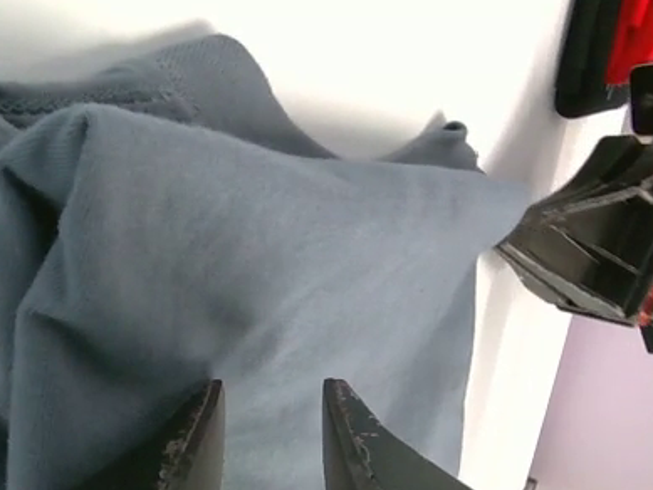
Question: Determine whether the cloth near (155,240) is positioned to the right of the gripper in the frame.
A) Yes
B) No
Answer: B)

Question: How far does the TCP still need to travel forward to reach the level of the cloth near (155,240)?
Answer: 6 mm.

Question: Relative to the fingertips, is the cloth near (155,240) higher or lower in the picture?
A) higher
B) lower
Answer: A)

